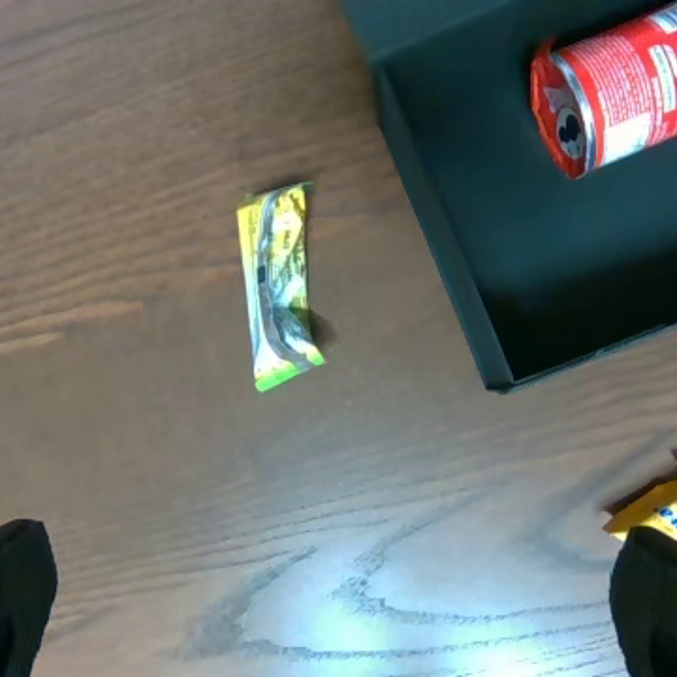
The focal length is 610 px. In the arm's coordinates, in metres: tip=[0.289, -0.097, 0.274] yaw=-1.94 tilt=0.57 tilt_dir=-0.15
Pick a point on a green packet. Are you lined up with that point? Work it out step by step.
Green packet: pixel (271, 213)
Going straight down, the gripper lands at: (389, 438)
Error right in the image ≈ -0.067 m
Error up in the image ≈ 0.133 m
Image right, in the arm's axes = (cos(yaw), sin(yaw)) = (cos(-1.94), sin(-1.94)) = (-0.361, -0.933)
Image up, in the arm's axes = (-sin(yaw), cos(yaw)) = (0.933, -0.361)
Move = error right × image right + error up × image up = -0.067 × (-0.361, -0.933) + 0.133 × (0.933, -0.361) = (0.148, 0.014) m
New position = tip + move = (0.289, -0.097) + (0.148, 0.014) = (0.437, -0.083) m
Distance to move = √(0.148² + 0.014²) = 0.149 m
Lined up (within 0.02 m)? 0.149 ≥ 0.02, so no
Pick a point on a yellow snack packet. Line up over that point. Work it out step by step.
Yellow snack packet: pixel (676, 508)
Going straight down, the gripper lands at: (389, 438)
Error right in the image ≈ 0.155 m
Error up in the image ≈ -0.034 m
Image right, in the arm's axes = (cos(yaw), sin(yaw)) = (cos(-1.94), sin(-1.94)) = (-0.361, -0.933)
Image up, in the arm's axes = (-sin(yaw), cos(yaw)) = (0.933, -0.361)
Move = error right × image right + error up × image up = 0.155 × (-0.361, -0.933) + (-0.034) × (0.933, -0.361) = (-0.088, -0.132) m
New position = tip + move = (0.289, -0.097) + (-0.088, -0.132) = (0.201, -0.229) m
Distance to move = √((-0.088)² + (-0.132)²) = 0.159 m
Lined up already (within 0.02 m)? 0.159 ≥ 0.02, so no
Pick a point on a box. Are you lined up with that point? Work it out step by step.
Box: pixel (583, 262)
Going straight down, the gripper lands at: (389, 438)
Error right in the image ≈ 0.116 m
Error up in the image ≈ 0.106 m
Image right, in the arm's axes = (cos(yaw), sin(yaw)) = (cos(-1.94), sin(-1.94)) = (-0.361, -0.933)
Image up, in the arm's axes = (-sin(yaw), cos(yaw)) = (0.933, -0.361)
Move = error right × image right + error up × image up = 0.116 × (-0.361, -0.933) + 0.106 × (0.933, -0.361) = (0.057, -0.146) m
New position = tip + move = (0.289, -0.097) + (0.057, -0.146) = (0.346, -0.243) m
Distance to move = √(0.057² + (-0.146)²) = 0.157 m
Lined up (within 0.02 m)? 0.157 ≥ 0.02, so no
